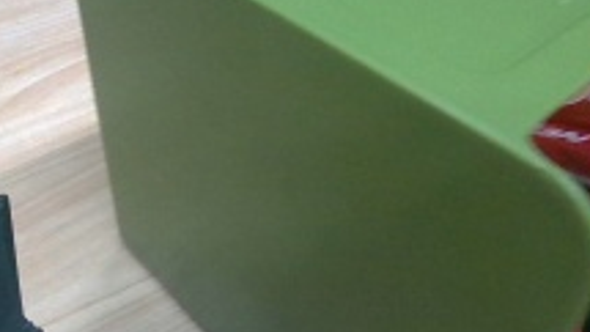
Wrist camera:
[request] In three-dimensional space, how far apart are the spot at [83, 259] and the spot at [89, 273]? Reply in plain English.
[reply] Straight line: 0.7 centimeters.
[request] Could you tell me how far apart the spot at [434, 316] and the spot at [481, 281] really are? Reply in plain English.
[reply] roughly 1.5 centimeters
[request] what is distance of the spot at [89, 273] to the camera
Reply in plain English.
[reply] Roughly 21.1 centimeters from the viewpoint.
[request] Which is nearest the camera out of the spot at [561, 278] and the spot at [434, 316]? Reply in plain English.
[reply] The spot at [561, 278], by the look of it.
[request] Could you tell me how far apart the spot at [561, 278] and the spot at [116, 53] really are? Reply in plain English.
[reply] Around 11.7 centimeters.
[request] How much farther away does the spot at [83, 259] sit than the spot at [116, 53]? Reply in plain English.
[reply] 6.2 centimeters behind.
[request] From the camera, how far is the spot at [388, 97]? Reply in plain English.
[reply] That's 9.2 centimeters.
